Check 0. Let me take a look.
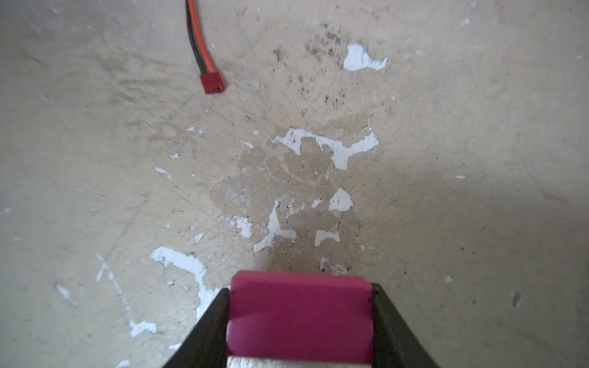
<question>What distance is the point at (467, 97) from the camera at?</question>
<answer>14.2 centimeters.</answer>
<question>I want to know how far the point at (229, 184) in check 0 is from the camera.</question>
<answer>13.6 centimeters.</answer>
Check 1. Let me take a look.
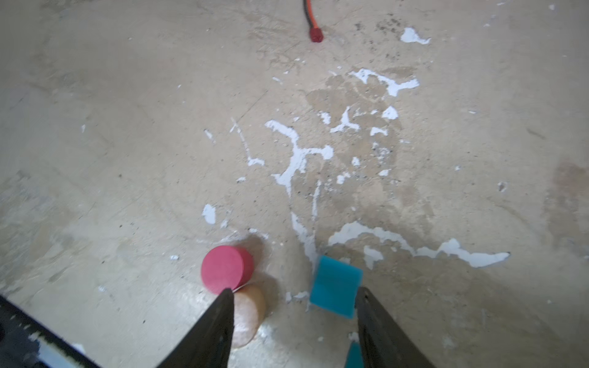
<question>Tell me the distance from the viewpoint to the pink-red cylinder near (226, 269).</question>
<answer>14.1 centimeters.</answer>
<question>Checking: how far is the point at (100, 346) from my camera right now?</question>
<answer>15.8 centimeters.</answer>
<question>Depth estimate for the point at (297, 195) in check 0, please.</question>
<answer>13.3 centimeters.</answer>
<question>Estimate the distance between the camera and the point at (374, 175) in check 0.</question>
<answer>13.4 centimeters.</answer>
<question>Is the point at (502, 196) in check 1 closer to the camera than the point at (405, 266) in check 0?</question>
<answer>No.</answer>
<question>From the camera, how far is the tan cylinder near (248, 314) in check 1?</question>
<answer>13.4 centimeters.</answer>
